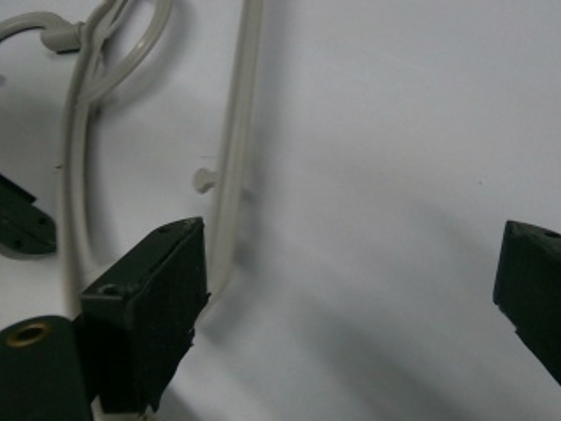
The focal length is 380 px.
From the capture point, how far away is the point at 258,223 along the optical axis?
0.162 m

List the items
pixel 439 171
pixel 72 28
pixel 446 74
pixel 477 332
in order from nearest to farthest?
pixel 477 332
pixel 439 171
pixel 446 74
pixel 72 28

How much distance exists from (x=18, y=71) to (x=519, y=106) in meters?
0.279

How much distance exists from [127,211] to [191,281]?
0.341 ft

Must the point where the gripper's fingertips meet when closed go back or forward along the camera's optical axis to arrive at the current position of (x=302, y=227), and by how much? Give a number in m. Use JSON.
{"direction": "forward", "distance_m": 0.047}

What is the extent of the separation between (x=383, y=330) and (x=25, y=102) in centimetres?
22.6

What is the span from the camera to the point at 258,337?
0.140 metres

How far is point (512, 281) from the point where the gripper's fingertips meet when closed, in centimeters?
4.6

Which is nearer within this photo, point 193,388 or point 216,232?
point 193,388

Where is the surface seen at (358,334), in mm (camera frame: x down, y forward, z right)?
(44, 134, 28)

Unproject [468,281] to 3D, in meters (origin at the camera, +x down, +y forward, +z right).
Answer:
(0.026, 0.135, 0.070)

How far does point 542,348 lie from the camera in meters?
0.075

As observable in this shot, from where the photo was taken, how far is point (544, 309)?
0.074 metres

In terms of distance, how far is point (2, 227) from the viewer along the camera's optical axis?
0.150m

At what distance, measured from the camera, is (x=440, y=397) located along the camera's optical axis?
0.119 m

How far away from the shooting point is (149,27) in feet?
0.786

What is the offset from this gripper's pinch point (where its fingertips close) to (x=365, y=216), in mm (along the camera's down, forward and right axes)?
(-4, 44, 17)

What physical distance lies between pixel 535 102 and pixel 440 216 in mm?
78

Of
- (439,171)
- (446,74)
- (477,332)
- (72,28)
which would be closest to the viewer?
(477,332)

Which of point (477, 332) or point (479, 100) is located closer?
point (477, 332)

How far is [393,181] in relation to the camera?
0.527 feet

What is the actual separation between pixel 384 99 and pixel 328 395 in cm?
13.5

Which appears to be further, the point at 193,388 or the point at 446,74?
the point at 446,74

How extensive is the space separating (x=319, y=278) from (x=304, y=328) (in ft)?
0.066

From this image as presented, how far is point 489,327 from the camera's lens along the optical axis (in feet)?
0.414

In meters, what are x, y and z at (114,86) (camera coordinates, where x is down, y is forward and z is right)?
(-0.069, 0.219, -0.091)

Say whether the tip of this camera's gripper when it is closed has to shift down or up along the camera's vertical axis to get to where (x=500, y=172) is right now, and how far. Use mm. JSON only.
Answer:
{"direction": "up", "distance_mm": 22}
